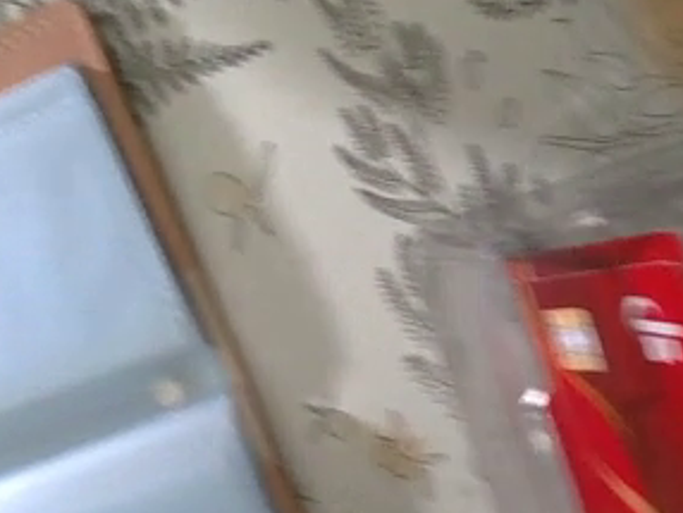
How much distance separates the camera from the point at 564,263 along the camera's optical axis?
0.15m

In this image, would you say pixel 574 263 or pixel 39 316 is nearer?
pixel 574 263

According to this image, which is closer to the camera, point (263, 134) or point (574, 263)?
point (574, 263)

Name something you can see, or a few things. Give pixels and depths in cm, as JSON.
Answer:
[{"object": "credit cards", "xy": [653, 459], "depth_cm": 14.6}]

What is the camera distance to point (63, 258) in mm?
186

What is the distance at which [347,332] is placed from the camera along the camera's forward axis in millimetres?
189

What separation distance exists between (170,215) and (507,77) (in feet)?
0.23

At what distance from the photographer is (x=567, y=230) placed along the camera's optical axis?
179 millimetres

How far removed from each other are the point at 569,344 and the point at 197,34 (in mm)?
94

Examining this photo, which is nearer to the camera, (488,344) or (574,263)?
(574,263)

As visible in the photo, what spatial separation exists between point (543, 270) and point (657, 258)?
0.02m

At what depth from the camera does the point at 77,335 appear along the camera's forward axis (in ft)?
0.62

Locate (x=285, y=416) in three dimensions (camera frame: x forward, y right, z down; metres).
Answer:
(0.194, -0.012, 0.034)

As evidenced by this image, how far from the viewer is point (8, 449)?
0.19 metres

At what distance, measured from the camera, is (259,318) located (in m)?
0.19

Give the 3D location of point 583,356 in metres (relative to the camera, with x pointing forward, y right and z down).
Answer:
(0.151, 0.040, 0.017)

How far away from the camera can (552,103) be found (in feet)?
0.58

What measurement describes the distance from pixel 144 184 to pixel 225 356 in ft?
0.12
